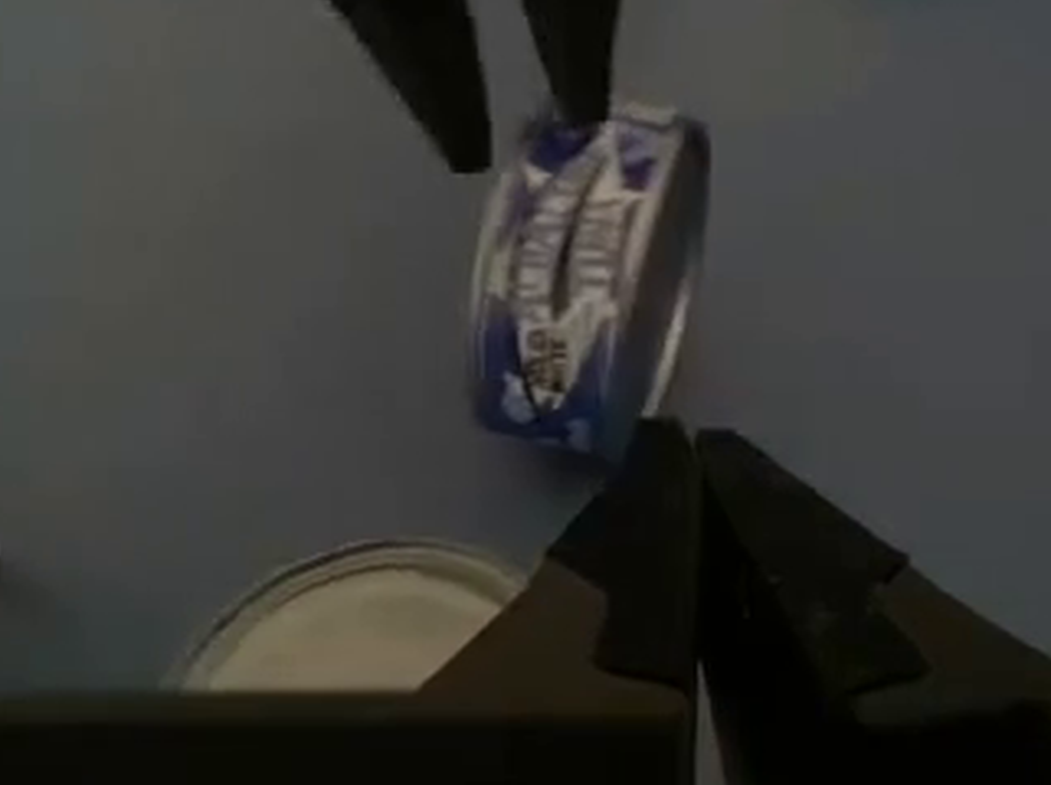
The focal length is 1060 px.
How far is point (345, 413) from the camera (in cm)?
29.0
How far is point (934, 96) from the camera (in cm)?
37.0
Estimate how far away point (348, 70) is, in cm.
40.8
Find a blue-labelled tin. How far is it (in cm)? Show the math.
Position in the image: (587, 253)
Endpoints: (551, 441), (617, 108)
Span in pixels = √((617 - 551)² + (441 - 108)²) = 339 px
Real span ≈ 7.8 cm
Distance from the camera = focal length × real span / span in pixels = 1060 × 7.8 / 339 = 24.4 cm
